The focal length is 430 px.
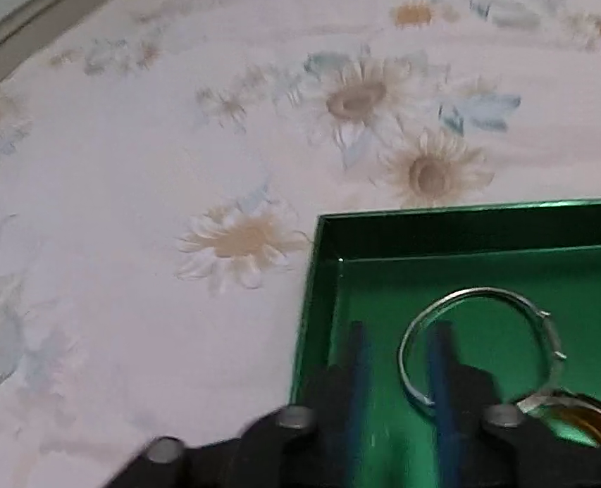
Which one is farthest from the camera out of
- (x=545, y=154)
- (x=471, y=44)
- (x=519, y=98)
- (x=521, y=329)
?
(x=471, y=44)

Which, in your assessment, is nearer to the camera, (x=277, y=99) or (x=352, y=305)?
(x=352, y=305)

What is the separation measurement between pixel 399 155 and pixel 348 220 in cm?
9.1

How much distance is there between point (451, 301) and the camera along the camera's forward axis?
0.619ft

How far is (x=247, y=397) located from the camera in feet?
0.620

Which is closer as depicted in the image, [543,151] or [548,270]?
[548,270]

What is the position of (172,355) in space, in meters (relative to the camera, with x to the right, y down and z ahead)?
(-0.068, 0.057, 0.215)

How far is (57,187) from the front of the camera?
35.7 cm

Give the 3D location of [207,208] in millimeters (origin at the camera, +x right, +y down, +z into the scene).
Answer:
(-62, -23, 283)

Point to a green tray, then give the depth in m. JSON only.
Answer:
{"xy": [581, 231], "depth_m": 0.177}

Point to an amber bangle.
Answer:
(581, 414)

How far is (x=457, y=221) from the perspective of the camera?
18.9 cm

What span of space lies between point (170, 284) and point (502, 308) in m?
0.181

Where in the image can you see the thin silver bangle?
(479,298)

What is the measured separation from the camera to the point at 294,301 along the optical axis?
0.217 meters

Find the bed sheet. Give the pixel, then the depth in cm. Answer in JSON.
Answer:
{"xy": [335, 97], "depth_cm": 33.7}

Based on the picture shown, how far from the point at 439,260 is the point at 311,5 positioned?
1.456 ft

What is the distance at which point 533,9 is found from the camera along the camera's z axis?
0.384 metres

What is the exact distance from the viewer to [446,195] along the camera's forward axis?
23.6 centimetres

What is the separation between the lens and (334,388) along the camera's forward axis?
97 millimetres

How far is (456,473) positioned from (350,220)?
142 mm
